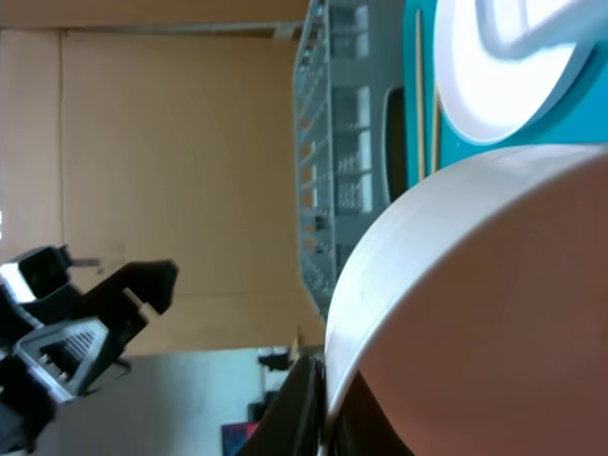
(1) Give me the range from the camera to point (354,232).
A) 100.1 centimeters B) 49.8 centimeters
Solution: B
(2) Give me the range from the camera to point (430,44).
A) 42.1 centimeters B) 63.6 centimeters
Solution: A
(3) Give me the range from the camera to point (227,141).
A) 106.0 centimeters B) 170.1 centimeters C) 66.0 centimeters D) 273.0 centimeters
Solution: A
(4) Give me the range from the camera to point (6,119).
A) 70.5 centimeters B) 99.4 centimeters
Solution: B
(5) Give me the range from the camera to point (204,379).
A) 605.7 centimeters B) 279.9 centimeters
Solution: B
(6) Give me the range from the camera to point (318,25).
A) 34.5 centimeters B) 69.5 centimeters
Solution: B
